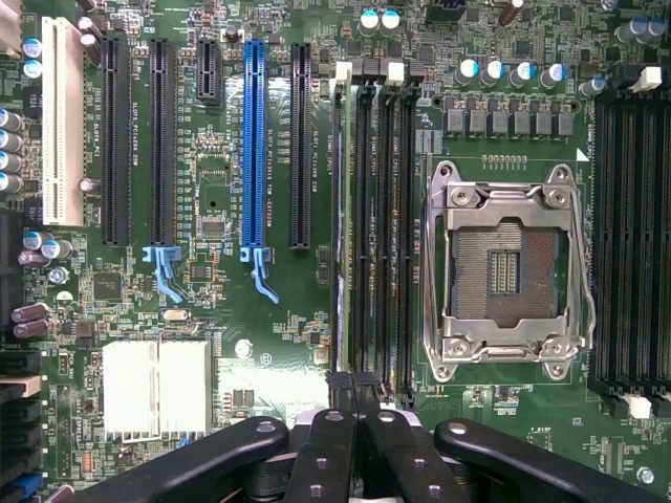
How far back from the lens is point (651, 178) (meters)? Depth: 0.195 meters.
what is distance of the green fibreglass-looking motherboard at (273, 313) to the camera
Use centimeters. 19.0 centimeters, roughly.
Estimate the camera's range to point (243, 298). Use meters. Maybe 0.189 meters.
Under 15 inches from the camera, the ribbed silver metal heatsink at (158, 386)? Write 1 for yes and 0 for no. 1
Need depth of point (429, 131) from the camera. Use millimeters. Depth: 191 millimeters.
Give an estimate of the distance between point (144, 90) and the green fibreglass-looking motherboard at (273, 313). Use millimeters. Approximately 116 millimeters.
